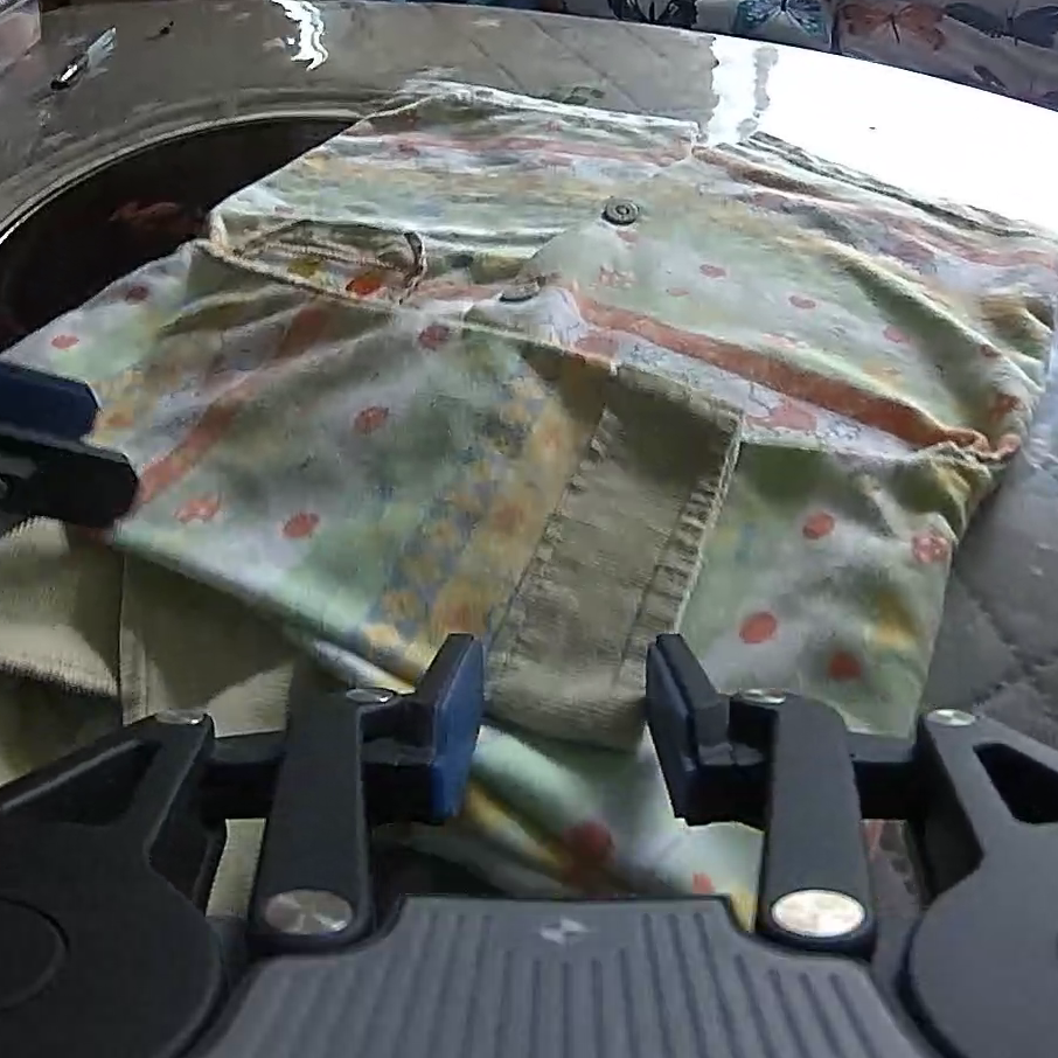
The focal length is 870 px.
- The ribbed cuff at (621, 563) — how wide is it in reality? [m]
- About 0.036 m across.
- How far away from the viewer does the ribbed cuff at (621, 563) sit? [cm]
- Approximately 19.6 cm.
